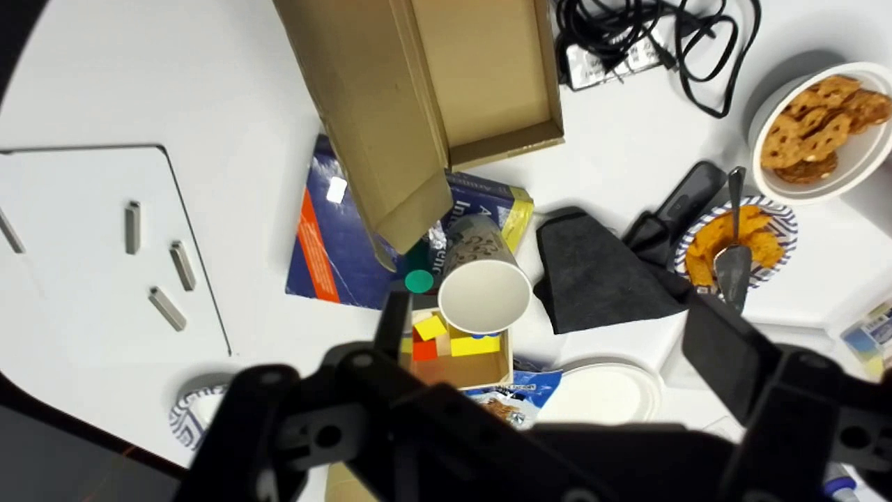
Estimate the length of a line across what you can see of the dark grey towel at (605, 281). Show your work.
True size ≈ 13.2 cm
Edge pixels: (595, 219), (612, 323)
Size in pixels = √((612 − 595)² + (323 − 219)²) = 105 px
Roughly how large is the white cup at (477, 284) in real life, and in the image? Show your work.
True size ≈ 11.3 cm
Edge pixels: (447, 232), (503, 329)
Size in pixels = √((503 − 447)² + (329 − 232)²) = 112 px
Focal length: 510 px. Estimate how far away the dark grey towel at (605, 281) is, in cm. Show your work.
Depth = focal length × true size ÷ size in pixels = 510 × 13.2 ÷ 105 = 64.1 cm
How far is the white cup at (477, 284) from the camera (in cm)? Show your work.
Depth = focal length × true size ÷ size in pixels = 510 × 11.3 ÷ 112 = 51.5 cm
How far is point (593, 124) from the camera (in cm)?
55.2
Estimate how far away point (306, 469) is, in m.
0.114
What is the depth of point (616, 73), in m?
0.494
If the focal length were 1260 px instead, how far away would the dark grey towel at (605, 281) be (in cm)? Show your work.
Depth = focal length × true size ÷ size in pixels = 1260 × 13.2 ÷ 105 = 158.4 cm
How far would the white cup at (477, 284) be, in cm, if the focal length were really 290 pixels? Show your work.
Depth = focal length × true size ÷ size in pixels = 290 × 11.3 ÷ 112 = 29.3 cm
